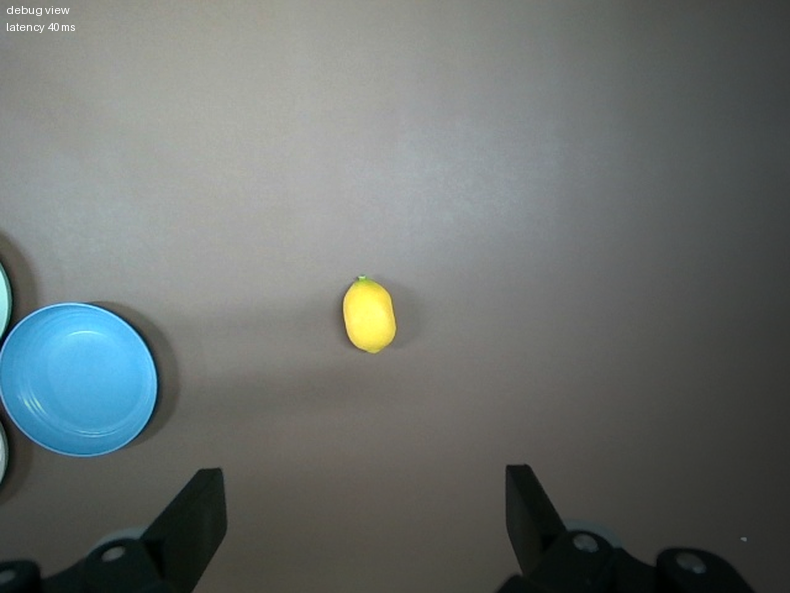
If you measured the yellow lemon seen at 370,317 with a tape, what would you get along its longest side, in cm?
Approx. 9.3 cm
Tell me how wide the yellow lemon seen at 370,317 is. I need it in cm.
Approx. 6.1 cm
